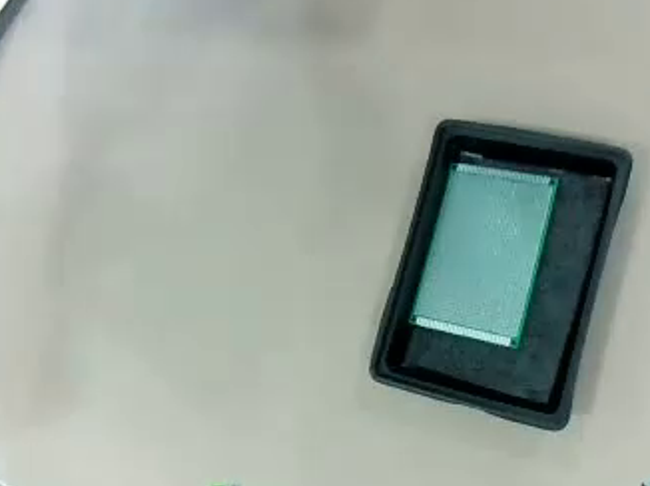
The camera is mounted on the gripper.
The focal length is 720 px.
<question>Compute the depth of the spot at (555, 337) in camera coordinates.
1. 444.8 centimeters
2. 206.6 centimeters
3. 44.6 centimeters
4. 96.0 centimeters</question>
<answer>3. 44.6 centimeters</answer>
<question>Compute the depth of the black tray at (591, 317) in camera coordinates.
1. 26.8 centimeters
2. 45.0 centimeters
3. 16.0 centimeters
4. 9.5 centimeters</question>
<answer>2. 45.0 centimeters</answer>
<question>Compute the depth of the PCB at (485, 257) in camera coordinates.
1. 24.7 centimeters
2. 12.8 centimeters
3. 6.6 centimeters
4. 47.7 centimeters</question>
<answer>4. 47.7 centimeters</answer>
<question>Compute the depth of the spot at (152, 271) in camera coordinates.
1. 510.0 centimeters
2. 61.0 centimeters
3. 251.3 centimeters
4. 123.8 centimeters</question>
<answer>2. 61.0 centimeters</answer>
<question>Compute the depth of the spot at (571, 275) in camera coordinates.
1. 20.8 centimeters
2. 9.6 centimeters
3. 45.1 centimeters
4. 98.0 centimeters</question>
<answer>3. 45.1 centimeters</answer>
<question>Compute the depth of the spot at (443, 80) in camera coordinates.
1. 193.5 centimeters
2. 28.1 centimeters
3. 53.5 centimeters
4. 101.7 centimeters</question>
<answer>3. 53.5 centimeters</answer>
